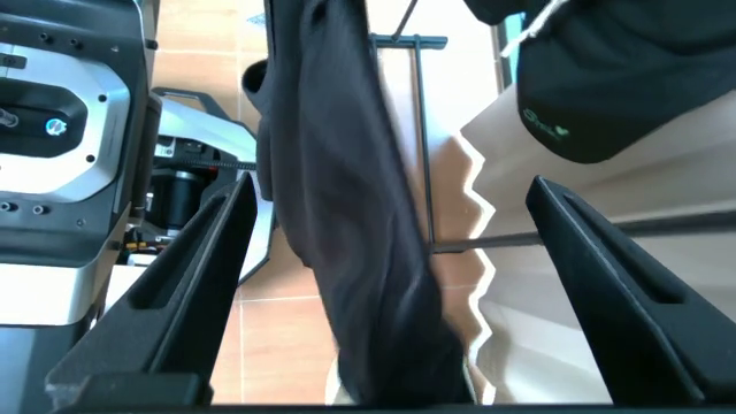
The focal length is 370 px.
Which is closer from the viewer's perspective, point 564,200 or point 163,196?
point 564,200

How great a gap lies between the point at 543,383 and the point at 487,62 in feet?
3.501

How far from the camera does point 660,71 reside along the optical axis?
0.485 m

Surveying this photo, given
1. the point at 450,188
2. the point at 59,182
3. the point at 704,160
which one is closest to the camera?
the point at 59,182

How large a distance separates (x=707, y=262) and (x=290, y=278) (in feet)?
3.304

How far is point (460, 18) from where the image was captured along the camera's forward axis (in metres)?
1.366

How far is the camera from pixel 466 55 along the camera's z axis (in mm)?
1349

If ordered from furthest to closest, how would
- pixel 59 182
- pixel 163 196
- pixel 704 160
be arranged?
pixel 163 196 > pixel 704 160 > pixel 59 182

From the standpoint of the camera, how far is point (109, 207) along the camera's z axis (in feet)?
1.165

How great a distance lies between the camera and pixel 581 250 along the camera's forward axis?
112 millimetres

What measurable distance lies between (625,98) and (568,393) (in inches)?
25.67

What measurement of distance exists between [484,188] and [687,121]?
0.686 meters

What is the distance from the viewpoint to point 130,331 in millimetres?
85

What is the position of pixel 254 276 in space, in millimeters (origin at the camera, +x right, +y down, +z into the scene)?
(-356, 219, 1185)

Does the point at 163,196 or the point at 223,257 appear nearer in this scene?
the point at 223,257

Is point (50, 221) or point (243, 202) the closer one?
point (243, 202)

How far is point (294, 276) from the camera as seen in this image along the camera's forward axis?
1.201 m

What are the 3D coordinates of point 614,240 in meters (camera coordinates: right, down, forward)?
(0.071, 0.010, 0.106)

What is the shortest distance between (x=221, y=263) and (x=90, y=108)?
33.9 centimetres

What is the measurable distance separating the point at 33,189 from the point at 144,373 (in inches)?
14.57

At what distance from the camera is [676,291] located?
94 millimetres

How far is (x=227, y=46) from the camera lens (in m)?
1.155

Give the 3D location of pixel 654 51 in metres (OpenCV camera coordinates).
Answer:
(0.381, -0.207, 0.484)
